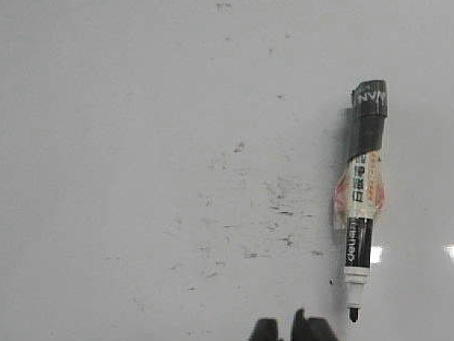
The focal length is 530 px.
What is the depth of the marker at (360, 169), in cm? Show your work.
Actual size ≈ 13.9 cm
Edges: (355, 321), (364, 82)
Size in pixels = √((364 − 355)² + (321 − 82)²) = 239 px
Depth = focal length × actual size ÷ size in pixels = 530 × 13.9 ÷ 239 = 30.8 cm
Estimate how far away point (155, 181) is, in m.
0.336
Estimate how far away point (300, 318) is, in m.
0.122
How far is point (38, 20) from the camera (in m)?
0.354
